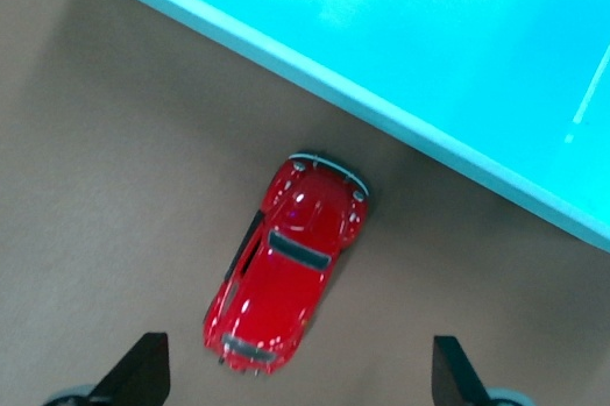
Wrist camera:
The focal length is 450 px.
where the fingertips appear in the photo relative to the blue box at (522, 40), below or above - below
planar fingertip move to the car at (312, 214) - right 0.1 cm, up 4.0 cm
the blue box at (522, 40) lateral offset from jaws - right 10.9 cm
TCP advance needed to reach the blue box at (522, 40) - 8.4 cm
